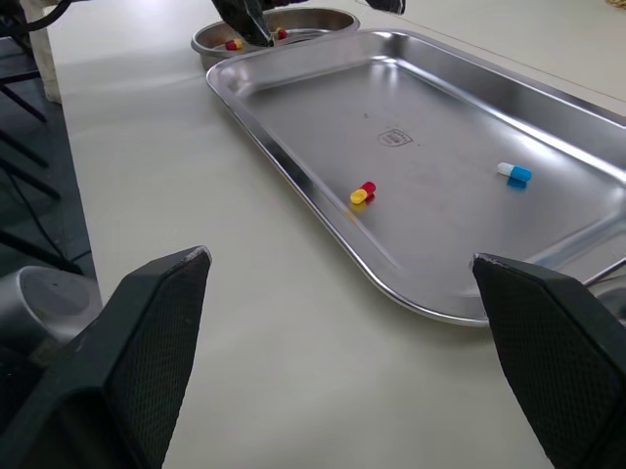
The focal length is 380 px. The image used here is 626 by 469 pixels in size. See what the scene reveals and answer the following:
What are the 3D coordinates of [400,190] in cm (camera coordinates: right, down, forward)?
(5.3, -2.8, 22.9)

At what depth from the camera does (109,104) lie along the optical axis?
33.2 centimetres

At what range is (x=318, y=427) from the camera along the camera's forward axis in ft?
0.440

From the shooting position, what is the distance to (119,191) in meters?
0.242

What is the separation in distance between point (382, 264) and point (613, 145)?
18.4 centimetres

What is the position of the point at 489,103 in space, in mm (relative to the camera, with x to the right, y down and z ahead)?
(138, -105, 295)

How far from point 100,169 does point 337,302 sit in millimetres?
196

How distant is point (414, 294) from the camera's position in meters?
0.149

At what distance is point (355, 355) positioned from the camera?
15.3 cm

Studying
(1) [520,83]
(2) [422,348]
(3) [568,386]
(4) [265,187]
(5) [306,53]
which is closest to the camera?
(3) [568,386]

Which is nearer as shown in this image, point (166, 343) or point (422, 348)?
point (166, 343)

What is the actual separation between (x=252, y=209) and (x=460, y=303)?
12.6cm

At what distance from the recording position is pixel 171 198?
0.762ft

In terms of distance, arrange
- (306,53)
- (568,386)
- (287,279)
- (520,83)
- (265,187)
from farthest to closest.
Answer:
1. (306,53)
2. (520,83)
3. (265,187)
4. (287,279)
5. (568,386)

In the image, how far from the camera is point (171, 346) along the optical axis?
0.243 ft

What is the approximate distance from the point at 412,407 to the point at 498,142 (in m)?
0.202

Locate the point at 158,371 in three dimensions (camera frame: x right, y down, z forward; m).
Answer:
(-0.027, 0.024, 0.068)

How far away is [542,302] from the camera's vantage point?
73 millimetres

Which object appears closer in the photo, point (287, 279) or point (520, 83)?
point (287, 279)

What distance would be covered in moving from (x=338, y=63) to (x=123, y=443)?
14.19 inches

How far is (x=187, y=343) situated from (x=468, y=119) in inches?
10.78

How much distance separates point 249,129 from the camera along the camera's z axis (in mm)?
245
